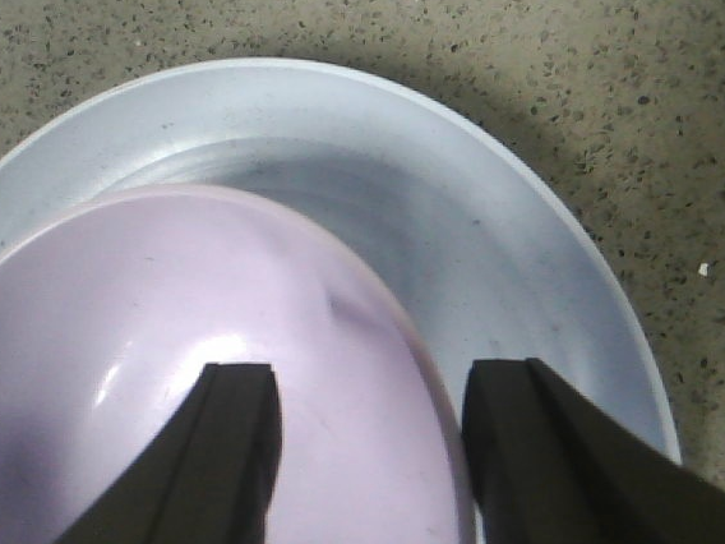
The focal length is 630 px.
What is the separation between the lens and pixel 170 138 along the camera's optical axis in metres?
0.190

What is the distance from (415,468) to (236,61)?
12.0cm

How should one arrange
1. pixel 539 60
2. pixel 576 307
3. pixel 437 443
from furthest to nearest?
pixel 539 60 > pixel 576 307 > pixel 437 443

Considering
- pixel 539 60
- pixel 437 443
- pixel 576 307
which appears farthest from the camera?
pixel 539 60

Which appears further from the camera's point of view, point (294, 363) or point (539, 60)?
point (539, 60)

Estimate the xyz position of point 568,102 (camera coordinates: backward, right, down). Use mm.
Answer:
(-182, 60, -49)

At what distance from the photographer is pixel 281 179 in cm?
18.8

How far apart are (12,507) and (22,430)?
0.017 meters

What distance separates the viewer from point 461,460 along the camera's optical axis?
0.106 meters

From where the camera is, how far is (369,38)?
201 mm

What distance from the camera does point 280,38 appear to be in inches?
8.27

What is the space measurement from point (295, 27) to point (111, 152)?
0.073 metres

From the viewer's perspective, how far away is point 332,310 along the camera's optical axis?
0.493 feet

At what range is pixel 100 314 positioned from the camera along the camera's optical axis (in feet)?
0.531

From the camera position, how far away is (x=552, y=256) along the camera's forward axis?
0.506ft

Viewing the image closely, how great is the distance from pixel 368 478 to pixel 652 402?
0.066 meters

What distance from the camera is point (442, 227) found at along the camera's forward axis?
6.73 inches

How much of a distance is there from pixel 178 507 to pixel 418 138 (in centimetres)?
11.4

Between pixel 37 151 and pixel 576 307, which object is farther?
pixel 37 151

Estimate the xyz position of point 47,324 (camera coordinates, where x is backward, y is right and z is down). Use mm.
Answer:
(-159, -77, 13)

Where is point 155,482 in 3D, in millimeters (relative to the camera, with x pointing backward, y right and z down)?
(-83, -26, 27)

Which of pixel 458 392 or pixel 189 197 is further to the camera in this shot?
pixel 458 392

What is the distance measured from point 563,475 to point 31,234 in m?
0.124
